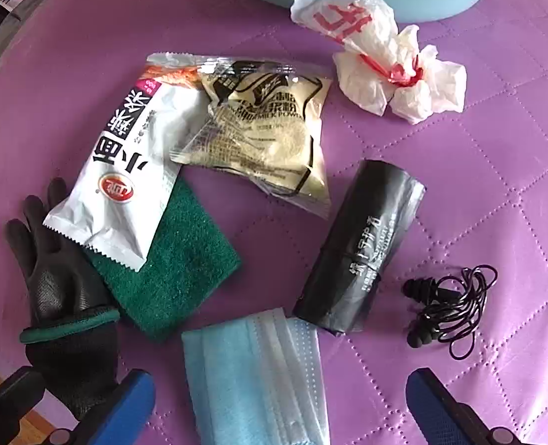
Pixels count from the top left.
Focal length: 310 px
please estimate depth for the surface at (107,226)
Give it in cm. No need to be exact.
13 cm
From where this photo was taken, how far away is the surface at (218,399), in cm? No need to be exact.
10 cm
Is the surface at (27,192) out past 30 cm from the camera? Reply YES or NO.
NO
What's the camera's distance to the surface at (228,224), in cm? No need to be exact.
15 cm
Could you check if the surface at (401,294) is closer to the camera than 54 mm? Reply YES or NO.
NO
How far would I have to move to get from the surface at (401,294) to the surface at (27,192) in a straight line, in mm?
268 mm
